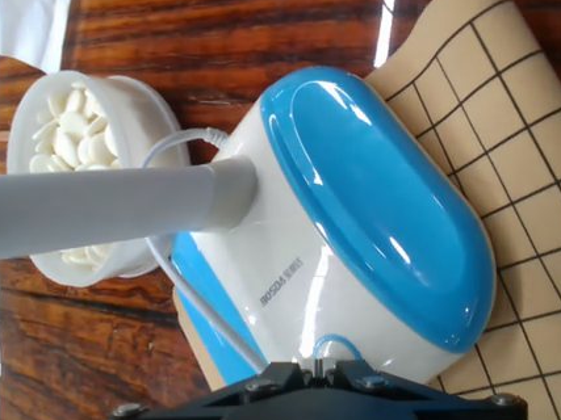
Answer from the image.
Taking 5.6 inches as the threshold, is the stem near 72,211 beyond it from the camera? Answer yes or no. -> yes
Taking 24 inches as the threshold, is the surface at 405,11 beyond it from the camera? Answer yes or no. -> no
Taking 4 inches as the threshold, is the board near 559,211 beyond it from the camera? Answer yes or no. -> yes
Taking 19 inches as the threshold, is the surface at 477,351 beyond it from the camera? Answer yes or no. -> no
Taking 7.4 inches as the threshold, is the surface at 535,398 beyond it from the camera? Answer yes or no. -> yes
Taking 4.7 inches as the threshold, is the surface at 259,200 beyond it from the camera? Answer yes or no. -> yes
